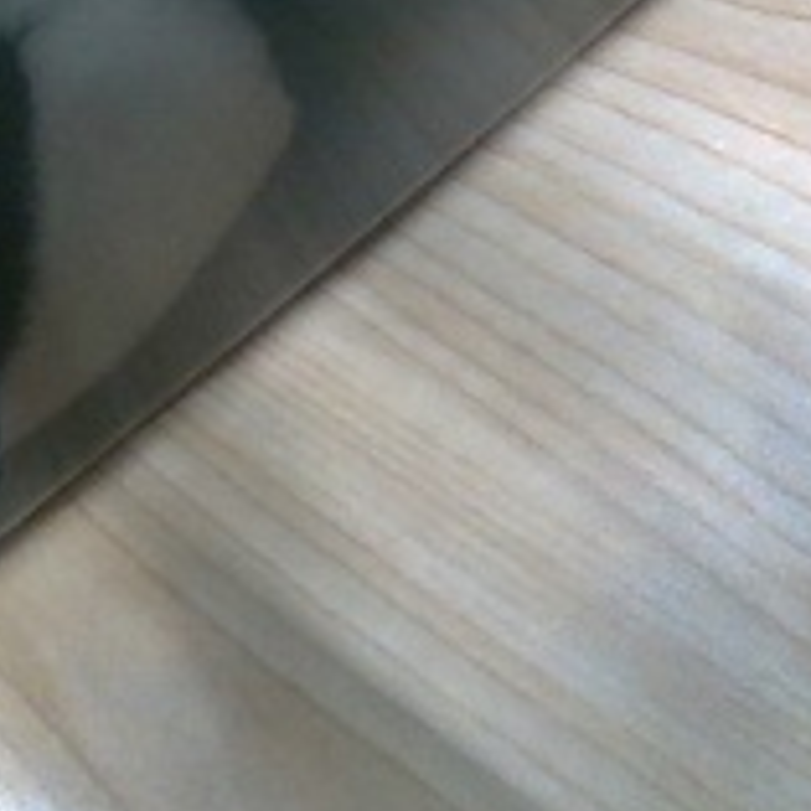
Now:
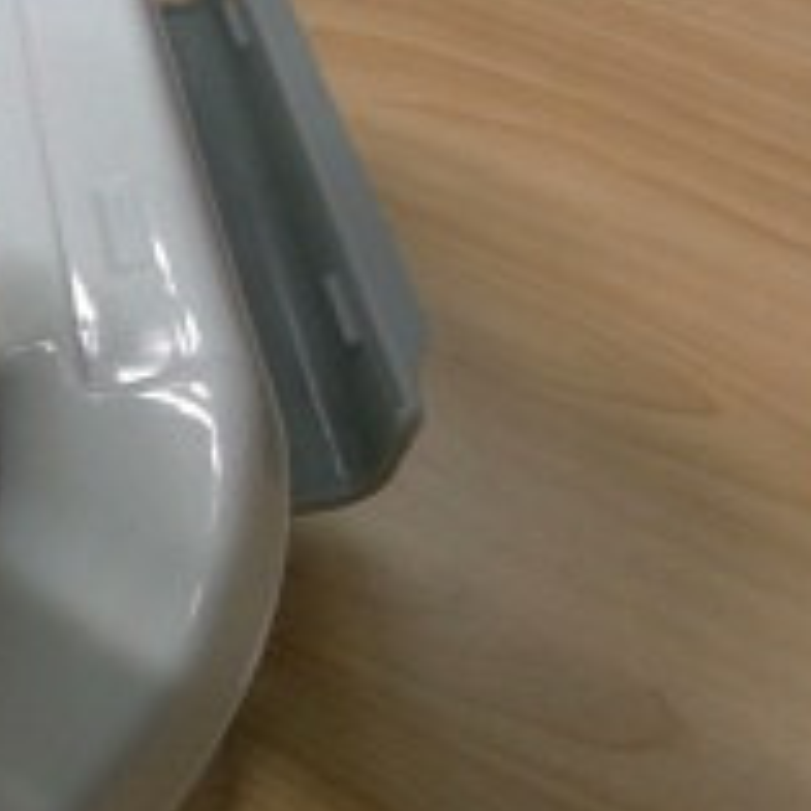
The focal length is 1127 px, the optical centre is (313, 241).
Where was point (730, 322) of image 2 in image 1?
out of view
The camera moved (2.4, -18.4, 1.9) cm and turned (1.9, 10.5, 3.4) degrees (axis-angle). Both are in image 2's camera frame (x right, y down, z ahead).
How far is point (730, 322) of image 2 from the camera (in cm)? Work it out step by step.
In image 1: out of view, so can't triangulate
Estimated depth ≈ 24.5 cm
